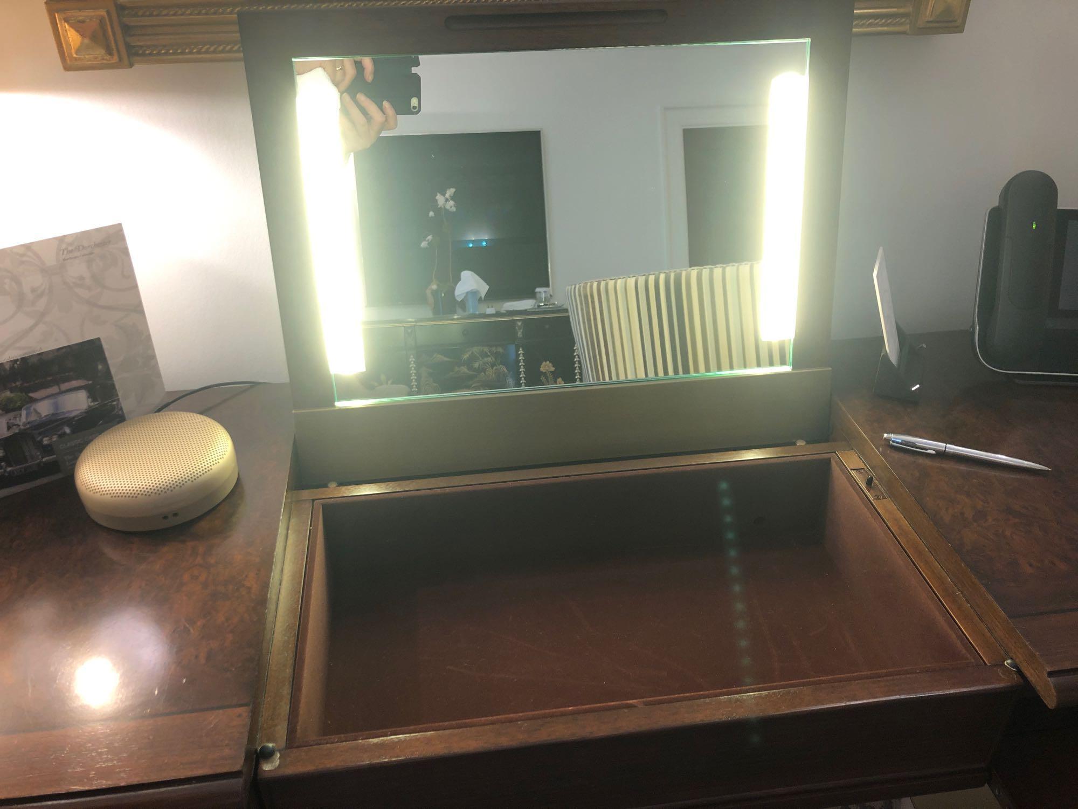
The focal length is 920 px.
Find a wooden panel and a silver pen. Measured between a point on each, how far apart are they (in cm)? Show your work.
Wooden panel: pixel (562, 425), depth ≈ 74.5 cm
Silver pen: pixel (954, 450), depth ≈ 69.7 cm
Offset in the image plane ≈ 29.6 cm
Depth offset = 74.5 − 69.7 = 4.8 cm
Straight-line distance = √(offset in the image plane² + depth offset²) = √(29.6² + 4.8²) = 30.0 cm
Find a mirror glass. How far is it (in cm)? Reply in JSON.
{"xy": [552, 212], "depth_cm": 72.7}
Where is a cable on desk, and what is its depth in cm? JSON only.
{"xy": [204, 388], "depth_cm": 89.7}
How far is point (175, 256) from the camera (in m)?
0.886
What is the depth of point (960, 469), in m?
0.683
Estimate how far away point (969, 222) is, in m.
0.948
